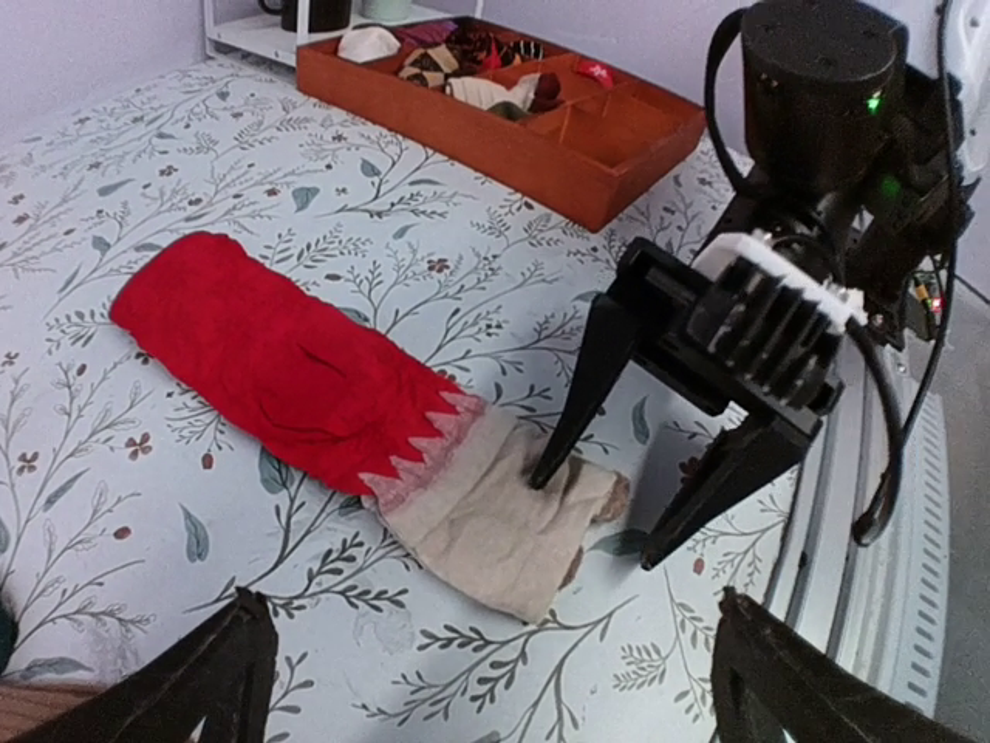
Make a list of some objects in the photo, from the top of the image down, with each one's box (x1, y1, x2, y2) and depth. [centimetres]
1. white rack: [203, 0, 484, 68]; 47.8 cm
2. rolled sock: [394, 20, 458, 46]; 47.6 cm
3. rolled sock: [446, 23, 497, 74]; 43.4 cm
4. rolled sock: [337, 26, 401, 63]; 42.7 cm
5. brown divided box: [297, 40, 705, 232]; 33.1 cm
6. rolled sock: [510, 40, 544, 60]; 52.8 cm
7. rolled sock: [399, 45, 459, 88]; 40.8 cm
8. rolled sock: [575, 59, 614, 90]; 50.0 cm
9. rolled sock: [529, 73, 562, 113]; 37.9 cm
10. rolled sock: [446, 74, 540, 111]; 37.4 cm
11. rolled sock: [487, 101, 531, 122]; 36.7 cm
12. rolled sock: [110, 234, 628, 622]; 20.3 cm
13. white rack: [766, 348, 950, 717]; 19.9 cm

